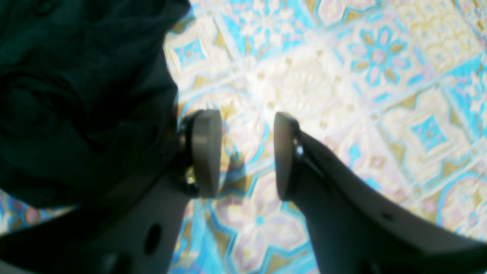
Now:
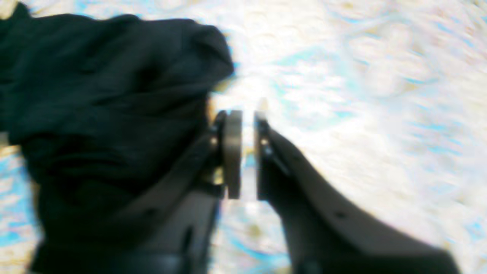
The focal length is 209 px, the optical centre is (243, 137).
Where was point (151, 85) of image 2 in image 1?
[99, 20]
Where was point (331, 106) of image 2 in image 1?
[281, 31]
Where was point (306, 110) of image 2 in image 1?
[258, 37]
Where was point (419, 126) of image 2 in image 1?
[364, 42]
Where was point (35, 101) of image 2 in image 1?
out of view
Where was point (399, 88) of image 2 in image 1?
[344, 10]
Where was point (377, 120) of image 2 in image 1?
[325, 40]
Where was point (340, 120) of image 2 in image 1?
[290, 43]
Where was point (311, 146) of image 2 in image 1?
[265, 68]
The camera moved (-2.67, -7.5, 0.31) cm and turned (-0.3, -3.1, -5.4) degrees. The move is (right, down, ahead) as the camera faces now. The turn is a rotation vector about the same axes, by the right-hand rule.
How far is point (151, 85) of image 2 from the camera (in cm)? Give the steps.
Match in image 1: (99, 20)
Lens distortion: small
Without the rotation = (99, 20) rotated by (0.3, 3.1, 5.4) degrees = (126, 10)
Parallax in y = 10 - 85 = -75 px
Pixels from centre = 10 - 137 = -127 px
Depth = (focal length * move down - pixels from centre * move ahead) / parallax = (209 * (-7.5) - (-127) * 0.31) / (-75) = (-1567.5 - (-39.37)) / (-75) = -1528.13 / (-75) = 20.4 cm
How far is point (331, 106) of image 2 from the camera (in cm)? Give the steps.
Match in image 1: (281, 31)
Lens distortion: small
Without the rotation = (281, 31) rotated by (0.3, 3.1, 5.4) degrees = (303, 33)
Parallax in y = 33 - 106 = -73 px
Pixels from centre = 33 - 137 = -104 px
Depth = (focal length * move down - pixels from centre * move ahead) / parallax = (209 * (-7.5) - (-104) * 0.31) / (-73) = (-1567.5 - (-32.24)) / (-73) = -1535.26 / (-73) = 21.0 cm
